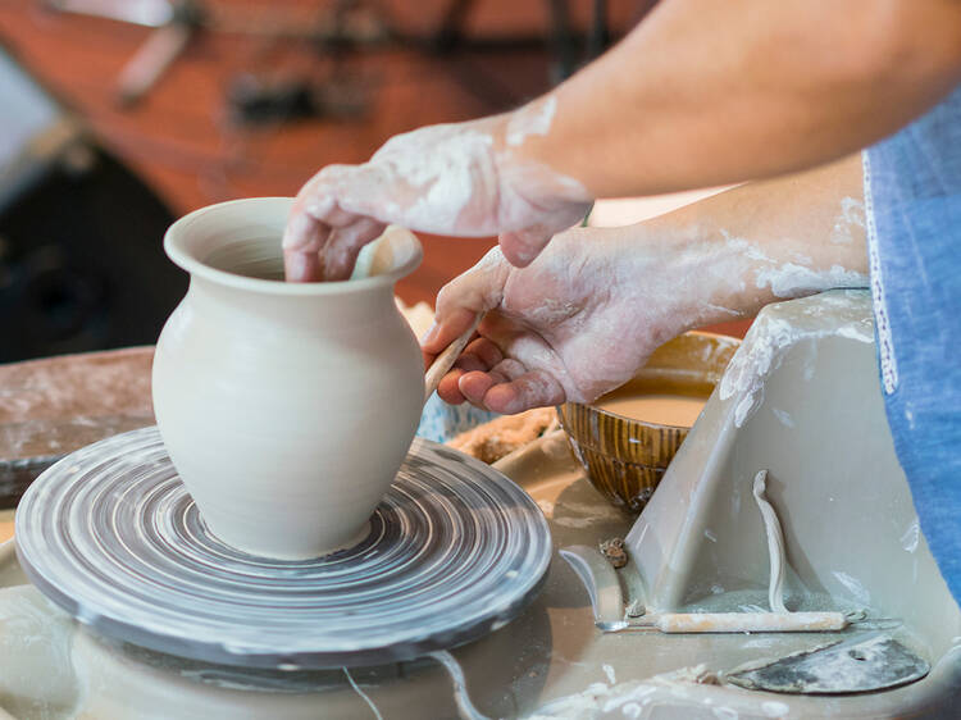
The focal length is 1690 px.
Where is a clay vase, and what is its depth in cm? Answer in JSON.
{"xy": [283, 382], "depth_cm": 89.7}
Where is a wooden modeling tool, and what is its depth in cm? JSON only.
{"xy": [447, 359], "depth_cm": 106.1}
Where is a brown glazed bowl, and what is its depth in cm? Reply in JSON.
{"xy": [640, 441], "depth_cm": 103.5}
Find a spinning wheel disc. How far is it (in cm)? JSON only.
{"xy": [269, 604], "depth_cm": 89.2}
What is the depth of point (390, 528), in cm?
97.9
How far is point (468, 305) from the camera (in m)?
1.084
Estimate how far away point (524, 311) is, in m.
1.108
